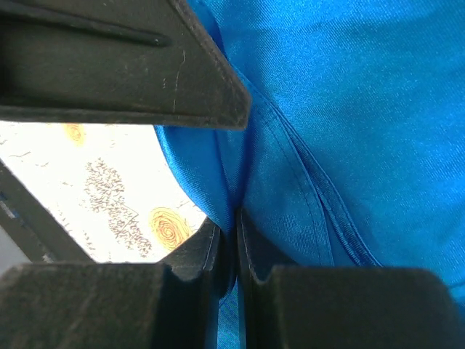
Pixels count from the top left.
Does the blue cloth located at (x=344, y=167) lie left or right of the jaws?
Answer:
right
